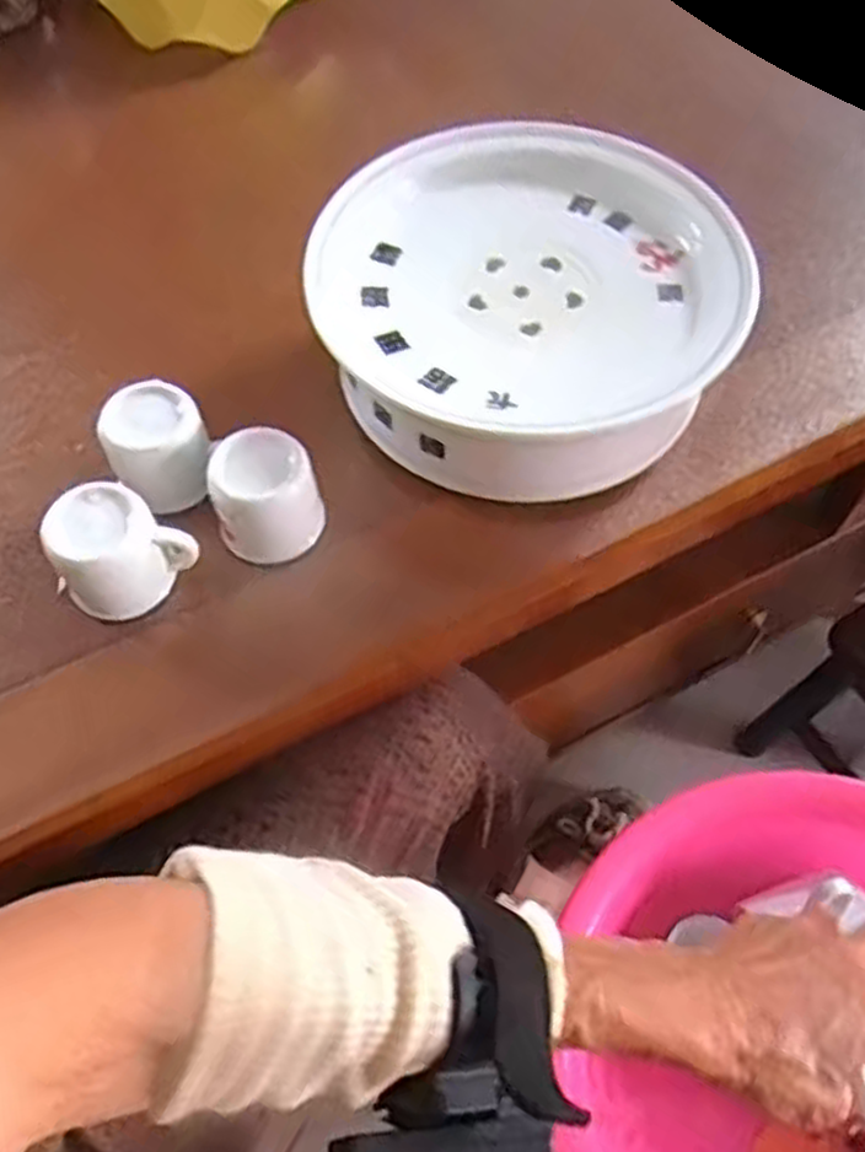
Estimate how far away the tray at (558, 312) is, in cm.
49.4
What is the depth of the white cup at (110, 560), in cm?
44.6
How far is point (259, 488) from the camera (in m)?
0.436
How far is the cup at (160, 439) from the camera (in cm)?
47.2
